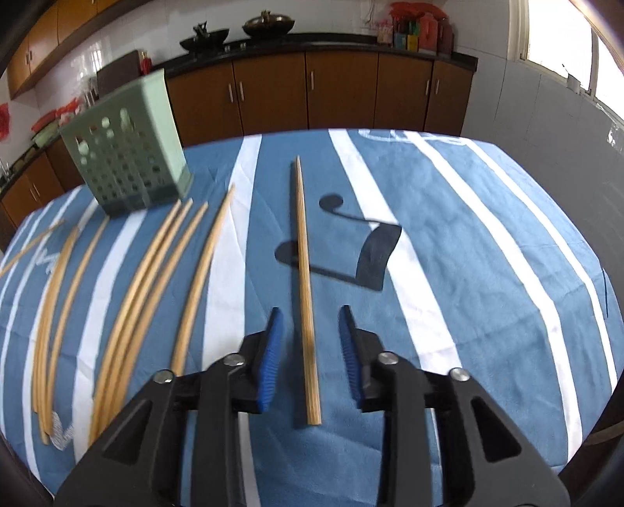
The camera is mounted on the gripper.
From the camera's viewpoint, the farther of the spot at pixel <332, 259> and the spot at pixel <183, 131> is the spot at pixel <183, 131>.
Relative to the camera, the spot at pixel <335, 127> is deeper than the spot at pixel <189, 124> by two hundred nine millimetres.
The z-distance from the camera to the spot at pixel <370, 257> is one hundred seventy-six millimetres.
Seen from the camera, of the spot at pixel <374, 439> and the spot at pixel <461, 191> the further one is the spot at pixel <461, 191>.
distance from the spot at pixel <335, 127> to the spot at pixel <374, 439> is roughly one thousand four hundred sixty millimetres
Between the spot at pixel <189, 124> and the spot at pixel <461, 191>, the distance is one thousand three hundred fifty-nine millimetres.
